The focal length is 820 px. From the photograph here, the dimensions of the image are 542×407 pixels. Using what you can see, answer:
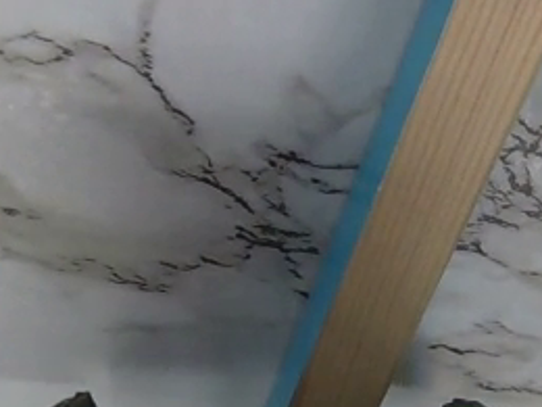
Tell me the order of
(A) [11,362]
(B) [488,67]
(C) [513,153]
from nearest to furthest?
(B) [488,67] < (C) [513,153] < (A) [11,362]

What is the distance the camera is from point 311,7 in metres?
0.130

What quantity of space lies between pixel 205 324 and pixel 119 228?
24 mm

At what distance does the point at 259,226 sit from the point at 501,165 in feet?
0.140

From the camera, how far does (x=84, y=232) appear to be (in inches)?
5.77

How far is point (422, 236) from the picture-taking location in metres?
0.128

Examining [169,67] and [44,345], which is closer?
[169,67]

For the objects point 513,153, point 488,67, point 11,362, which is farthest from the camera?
point 11,362

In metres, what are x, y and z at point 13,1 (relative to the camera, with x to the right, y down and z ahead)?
(-0.039, -0.030, 0.131)

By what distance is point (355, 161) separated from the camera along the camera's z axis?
0.457 feet

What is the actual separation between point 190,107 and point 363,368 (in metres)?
0.052

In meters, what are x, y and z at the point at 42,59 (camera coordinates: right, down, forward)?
(-0.036, -0.022, 0.134)

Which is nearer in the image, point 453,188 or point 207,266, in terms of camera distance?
point 453,188

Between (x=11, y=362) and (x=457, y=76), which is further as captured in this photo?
(x=11, y=362)

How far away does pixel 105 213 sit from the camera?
0.476ft

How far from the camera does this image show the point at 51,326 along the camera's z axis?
0.509ft

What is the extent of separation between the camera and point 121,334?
0.155 meters

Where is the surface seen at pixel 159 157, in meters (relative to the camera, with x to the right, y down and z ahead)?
(-0.019, -0.007, 0.140)

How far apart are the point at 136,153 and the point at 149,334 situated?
1.44 inches

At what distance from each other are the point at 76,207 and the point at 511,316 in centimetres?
8.2

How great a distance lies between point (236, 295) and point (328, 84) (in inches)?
1.67

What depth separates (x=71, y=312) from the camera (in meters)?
0.154

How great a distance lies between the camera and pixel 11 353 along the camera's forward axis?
158 mm
